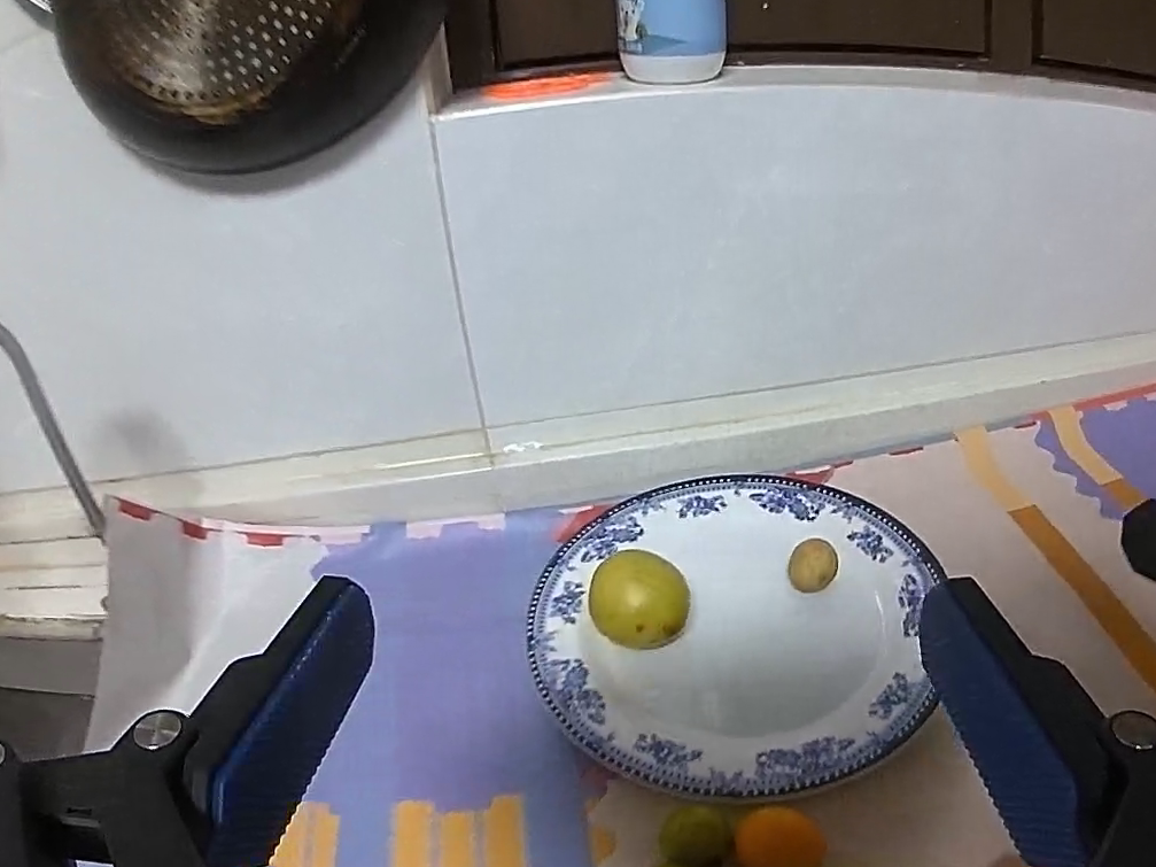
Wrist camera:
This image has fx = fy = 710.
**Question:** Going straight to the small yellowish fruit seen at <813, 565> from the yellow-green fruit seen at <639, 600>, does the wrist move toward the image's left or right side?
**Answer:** Right.

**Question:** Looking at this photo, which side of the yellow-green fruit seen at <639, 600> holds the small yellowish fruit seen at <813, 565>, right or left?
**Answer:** Right.

